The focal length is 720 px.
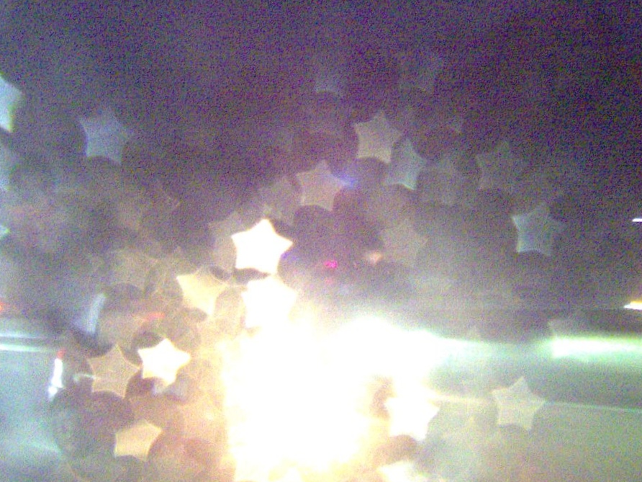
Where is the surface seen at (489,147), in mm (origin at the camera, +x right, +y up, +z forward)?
(13480, 7221, 58117)

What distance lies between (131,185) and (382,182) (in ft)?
92.5

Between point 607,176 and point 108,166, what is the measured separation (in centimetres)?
5268

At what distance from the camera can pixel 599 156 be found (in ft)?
179

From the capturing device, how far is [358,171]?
2526 inches

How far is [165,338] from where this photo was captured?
771 centimetres

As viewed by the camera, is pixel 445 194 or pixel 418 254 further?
pixel 418 254

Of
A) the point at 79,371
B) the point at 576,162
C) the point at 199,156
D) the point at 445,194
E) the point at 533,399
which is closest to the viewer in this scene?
the point at 79,371

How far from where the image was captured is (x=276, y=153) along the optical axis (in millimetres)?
65926

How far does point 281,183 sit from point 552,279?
30.6m

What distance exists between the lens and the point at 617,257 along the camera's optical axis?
38812mm

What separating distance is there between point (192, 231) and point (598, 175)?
4030 cm

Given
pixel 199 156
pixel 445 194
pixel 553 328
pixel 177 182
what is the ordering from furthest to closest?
pixel 177 182 → pixel 199 156 → pixel 445 194 → pixel 553 328

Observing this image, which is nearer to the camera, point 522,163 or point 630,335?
point 630,335

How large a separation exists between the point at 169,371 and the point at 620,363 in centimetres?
709

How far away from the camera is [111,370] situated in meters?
6.47

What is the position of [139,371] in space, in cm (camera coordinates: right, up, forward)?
(-165, -115, 648)

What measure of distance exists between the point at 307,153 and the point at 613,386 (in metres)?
57.7

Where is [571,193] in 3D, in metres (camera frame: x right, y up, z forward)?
(15.14, 2.78, 43.79)

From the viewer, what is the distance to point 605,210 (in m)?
47.1

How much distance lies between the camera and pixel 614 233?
135 ft

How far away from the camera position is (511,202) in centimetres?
4291

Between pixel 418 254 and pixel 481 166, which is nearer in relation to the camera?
pixel 418 254
